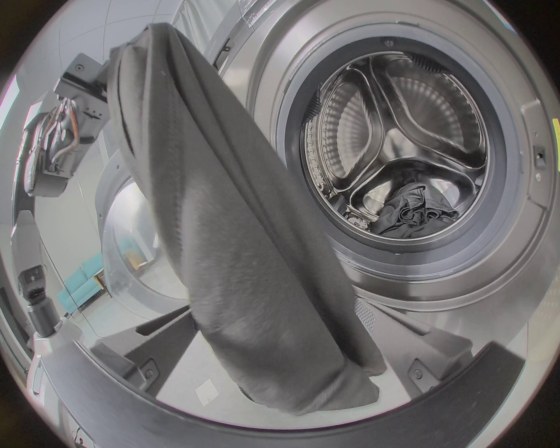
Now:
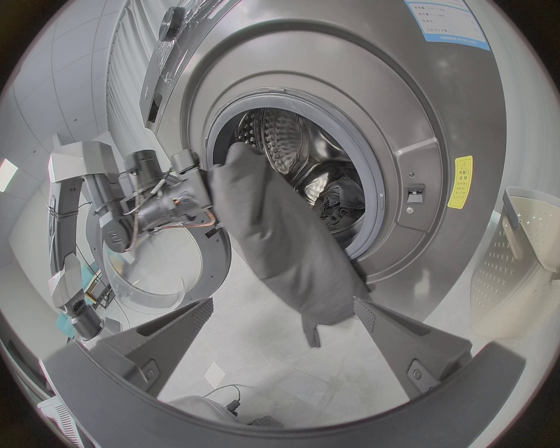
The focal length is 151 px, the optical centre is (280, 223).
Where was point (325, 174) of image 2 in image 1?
[389, 180]
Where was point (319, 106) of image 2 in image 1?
moved
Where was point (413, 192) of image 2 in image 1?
moved
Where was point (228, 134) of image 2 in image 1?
[313, 83]
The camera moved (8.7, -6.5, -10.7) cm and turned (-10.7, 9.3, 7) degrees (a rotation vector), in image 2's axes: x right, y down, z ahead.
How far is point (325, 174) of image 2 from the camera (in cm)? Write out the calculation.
Same point in image 1: (389, 180)
Lens distortion: too large to triangulate
Estimated depth ≈ 48.3 cm
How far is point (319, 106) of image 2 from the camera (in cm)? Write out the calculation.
Same point in image 1: it moved, so can't triangulate
Estimated depth ≈ 12.1 cm
